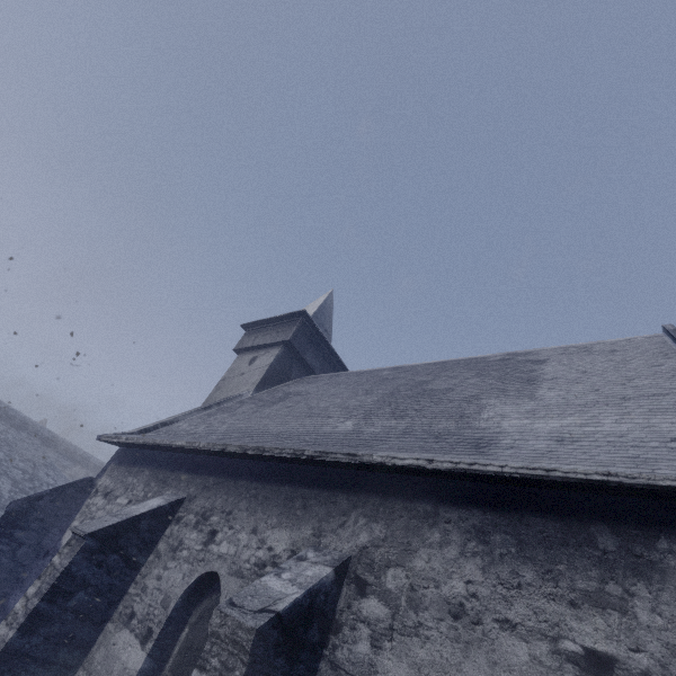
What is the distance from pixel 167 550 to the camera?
6.54m

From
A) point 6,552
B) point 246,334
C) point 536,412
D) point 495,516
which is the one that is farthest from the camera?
point 246,334

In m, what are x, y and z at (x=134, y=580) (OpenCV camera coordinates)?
(-3.60, 4.32, 6.43)

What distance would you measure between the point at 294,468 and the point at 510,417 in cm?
372

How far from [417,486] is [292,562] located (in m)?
1.88

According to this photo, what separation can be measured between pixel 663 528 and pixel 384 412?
4788 millimetres

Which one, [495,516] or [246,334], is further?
[246,334]

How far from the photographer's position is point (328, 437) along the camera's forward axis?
677 centimetres

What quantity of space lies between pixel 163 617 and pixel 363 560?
346 cm

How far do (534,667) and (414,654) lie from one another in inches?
43.5

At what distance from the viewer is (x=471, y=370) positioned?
9.76 m

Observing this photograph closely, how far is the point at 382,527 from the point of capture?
4.67 m

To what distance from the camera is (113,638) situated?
5751mm

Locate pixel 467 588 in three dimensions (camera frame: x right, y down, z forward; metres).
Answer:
(1.34, 2.61, 3.71)

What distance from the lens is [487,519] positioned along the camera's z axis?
13.4 feet

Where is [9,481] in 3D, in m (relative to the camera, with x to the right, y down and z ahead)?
(-18.11, 8.00, 20.15)

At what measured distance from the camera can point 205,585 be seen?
585 cm

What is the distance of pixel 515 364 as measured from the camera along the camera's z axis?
9.22 metres

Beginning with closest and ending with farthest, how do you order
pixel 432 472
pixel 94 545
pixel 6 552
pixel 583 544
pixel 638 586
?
pixel 638 586
pixel 583 544
pixel 432 472
pixel 94 545
pixel 6 552

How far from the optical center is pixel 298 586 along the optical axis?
4041 millimetres

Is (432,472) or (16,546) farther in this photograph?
(16,546)

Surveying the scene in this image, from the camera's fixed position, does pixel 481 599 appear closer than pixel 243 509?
Yes

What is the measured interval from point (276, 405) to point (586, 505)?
8.65 m
